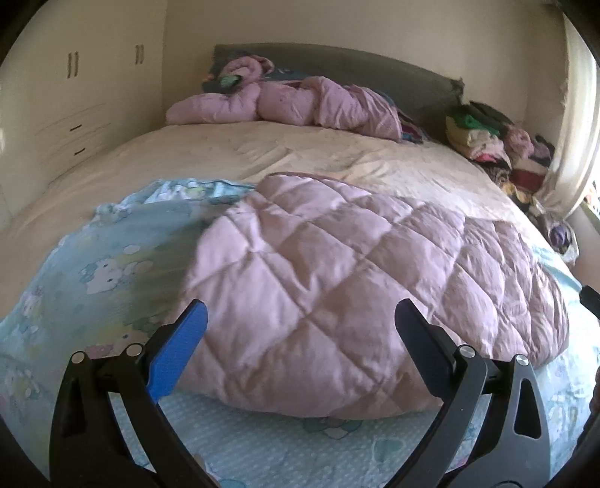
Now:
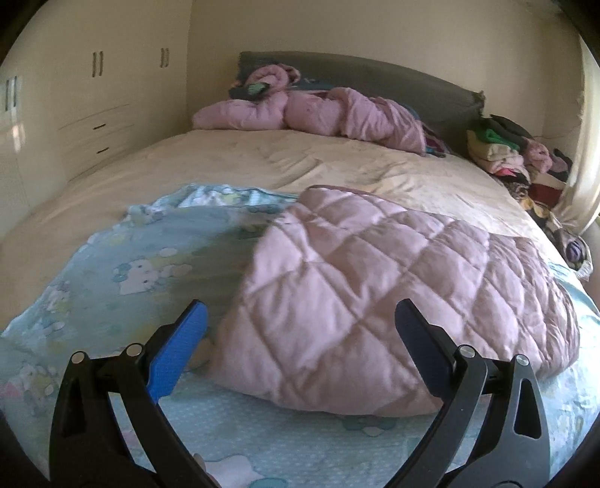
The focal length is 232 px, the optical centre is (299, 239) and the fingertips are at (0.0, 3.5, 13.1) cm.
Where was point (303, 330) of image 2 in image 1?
[243, 325]
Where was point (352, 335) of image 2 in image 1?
[298, 330]
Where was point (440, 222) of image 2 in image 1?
[408, 205]
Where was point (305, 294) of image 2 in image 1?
[246, 286]
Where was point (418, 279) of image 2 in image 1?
[377, 267]
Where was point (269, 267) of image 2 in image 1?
[211, 259]
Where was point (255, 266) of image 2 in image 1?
[198, 258]
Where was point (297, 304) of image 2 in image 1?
[237, 297]
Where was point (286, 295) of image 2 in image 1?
[226, 288]
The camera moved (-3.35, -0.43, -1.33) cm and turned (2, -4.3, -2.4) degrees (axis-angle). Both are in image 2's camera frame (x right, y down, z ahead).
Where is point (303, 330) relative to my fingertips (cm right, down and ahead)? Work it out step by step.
Same point in image 1: (243, 325)
Lens distortion: too large to triangulate
Depth: about 16.6 cm
Right of the camera: about 0.3 cm
Down from the camera: about 6.9 cm
Offset = (right, down, depth) - fingertips = (0.3, 6.9, 16.6) - (0.0, 3.5, 13.1) = (0.3, 3.4, 3.5) cm
Would closing now pinch that exact spot? no
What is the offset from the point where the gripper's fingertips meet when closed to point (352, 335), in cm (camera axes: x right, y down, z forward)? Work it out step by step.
Same point in image 1: (298, 330)
Lens distortion: too large to triangulate
Depth: about 16.6 cm
Right of the camera: about 4.1 cm
Down from the camera: about 7.5 cm
Offset = (right, down, depth) - fingertips = (4.1, 7.5, 16.6) - (0.0, 3.5, 13.1) = (4.1, 4.0, 3.5) cm
Would closing now pinch that exact spot? no
